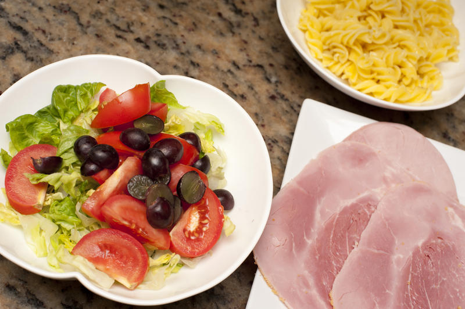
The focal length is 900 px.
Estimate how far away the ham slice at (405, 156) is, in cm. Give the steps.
Opposite edges: (344, 138), (457, 198)
Actual span ≈ 11.9 cm
Span in the image = √((457 − 344)² + (198 − 138)²) = 128 px
Distance = focal length × actual span ÷ span in the image = 900 × 11.9 ÷ 128 = 83.7 cm
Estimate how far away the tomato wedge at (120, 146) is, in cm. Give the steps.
Opposite edges: (101, 134), (141, 156)
Actual span ≈ 3.6 cm
Span in the image = √((141 − 101)² + (156 − 134)²) = 46 px
Distance = focal length × actual span ÷ span in the image = 900 × 3.6 ÷ 46 = 70.4 cm
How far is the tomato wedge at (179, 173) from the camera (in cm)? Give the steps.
Opposite edges: (168, 184), (208, 184)
Actual span ≈ 3.2 cm
Span in the image = 208 − 168 = 40 px
Distance = focal length × actual span ÷ span in the image = 900 × 3.2 ÷ 40 = 72.0 cm
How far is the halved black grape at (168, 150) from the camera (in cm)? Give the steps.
Opposite edges: (159, 140), (179, 161)
Actual span ≈ 2.3 cm
Span in the image = √((179 − 159)² + (161 − 140)²) = 29 px
Distance = focal length × actual span ÷ span in the image = 900 × 2.3 ÷ 29 = 71.4 cm
